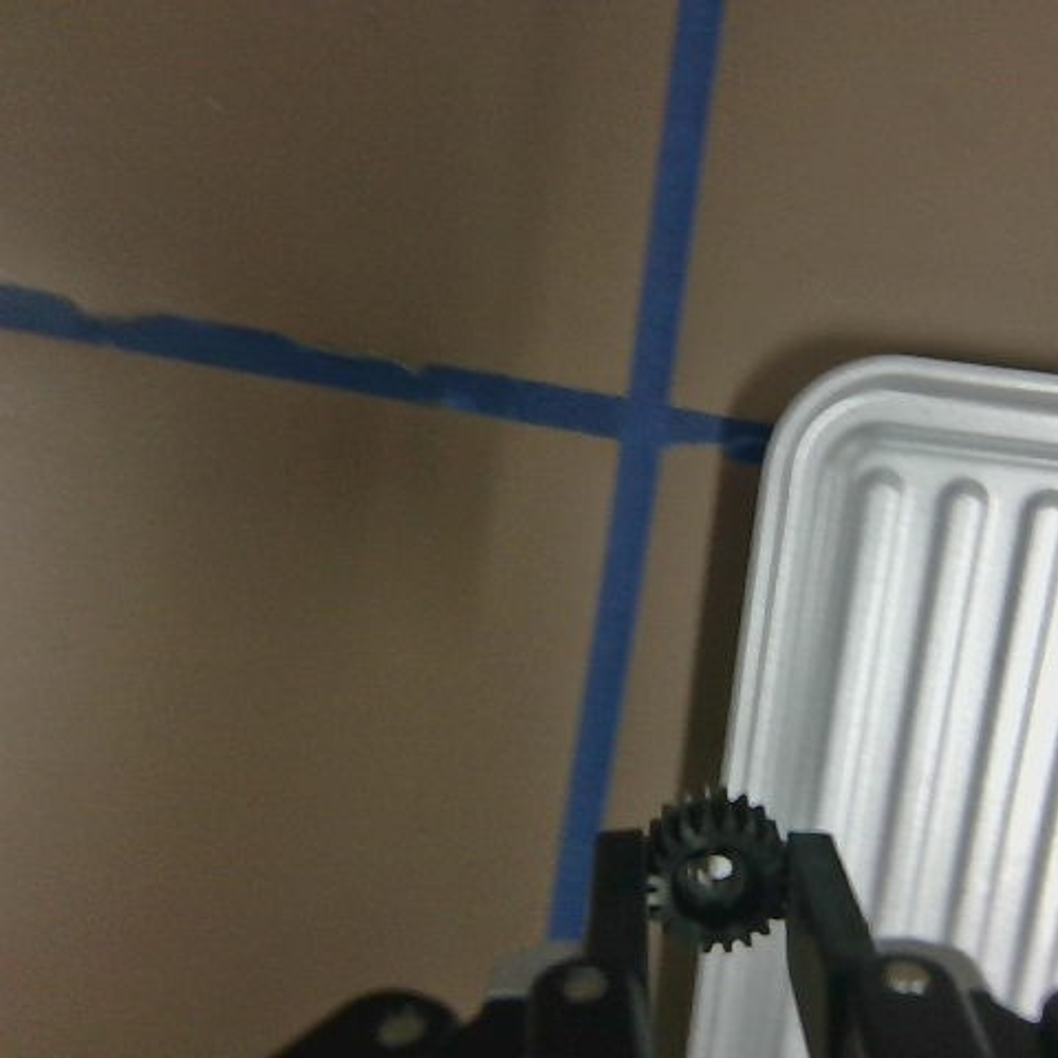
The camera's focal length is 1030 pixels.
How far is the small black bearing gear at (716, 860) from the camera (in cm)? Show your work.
Real span ≈ 2.2 cm
Edges: (713, 790), (721, 944)
Apparent span = √((721 - 713)² + (944 - 790)²) = 154 px
Depth = focal length · real span / apparent span = 1030 · 2.2 / 154 = 14.7 cm
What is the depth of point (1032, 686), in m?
0.25
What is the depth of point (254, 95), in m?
0.22
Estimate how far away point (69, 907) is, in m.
0.26
